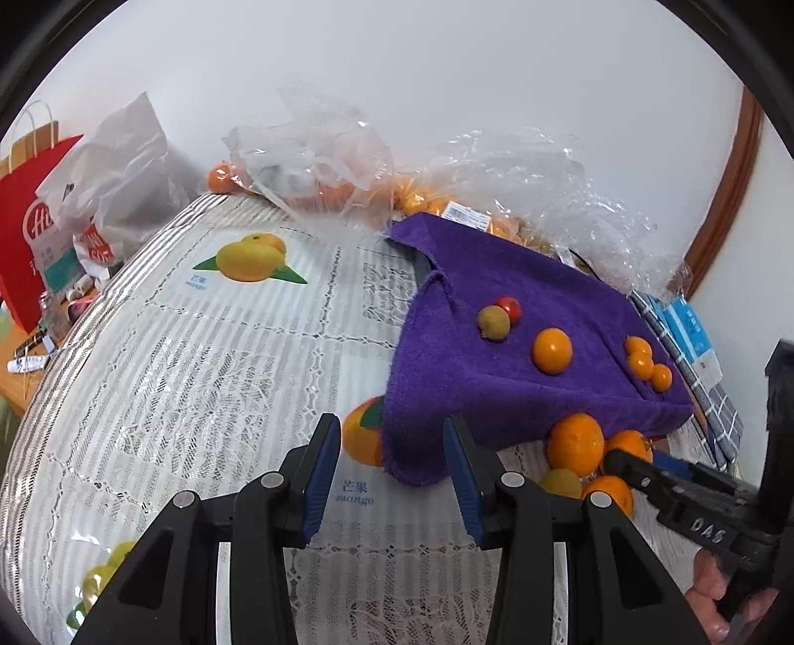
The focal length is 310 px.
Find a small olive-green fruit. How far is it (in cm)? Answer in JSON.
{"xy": [492, 319], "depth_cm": 21.2}
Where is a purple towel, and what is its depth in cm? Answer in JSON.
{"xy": [445, 370], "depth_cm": 14.2}
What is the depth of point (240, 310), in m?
0.18
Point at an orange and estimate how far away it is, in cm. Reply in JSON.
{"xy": [574, 446], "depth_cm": 14.4}
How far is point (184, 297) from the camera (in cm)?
17.0
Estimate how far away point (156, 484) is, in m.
0.09
